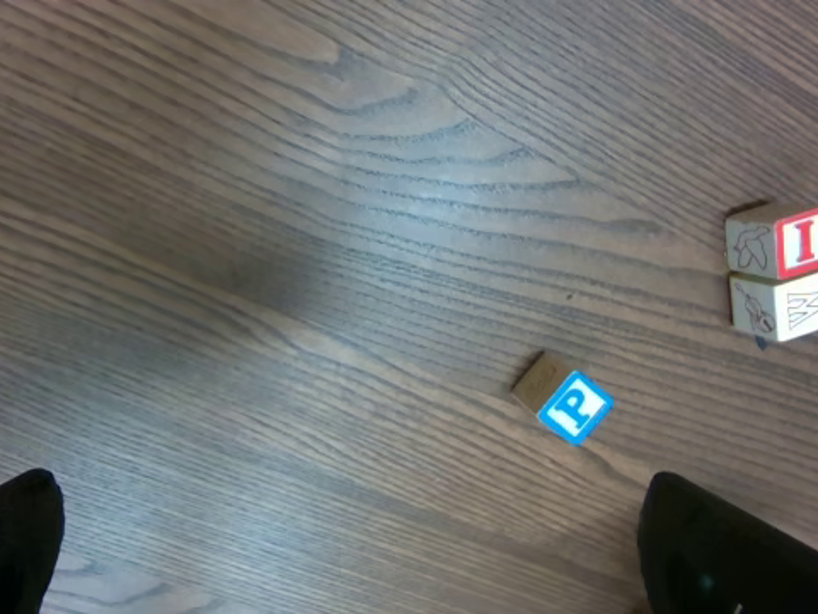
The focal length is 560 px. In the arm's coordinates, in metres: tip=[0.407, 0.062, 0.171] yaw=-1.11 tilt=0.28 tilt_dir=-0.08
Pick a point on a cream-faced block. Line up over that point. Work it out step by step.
Cream-faced block: pixel (777, 307)
Where the gripper would land: (287, 298)
Error right in the picture ≈ 0.242 m
Error up in the picture ≈ -0.003 m
Picture right, in the arm's axes = (cos(yaw), sin(yaw)) = (cos(-1.11), sin(-1.11)) = (0.445, -0.896)
Picture up, in the arm's axes = (-sin(yaw), cos(yaw)) = (0.896, 0.445)
Move = error right × picture right + error up × picture up = 0.242 × (0.445, -0.896) + (-0.003) × (0.896, 0.445) = (0.105, -0.218) m
Target = tip + move = (0.407, 0.062) + (0.105, -0.218) = (0.512, -0.156) m
Distance to move = √(0.105² + (-0.218)²) = 0.242 m
Lined up before moving (within 0.02 m)? 0.242 ≥ 0.02, so no
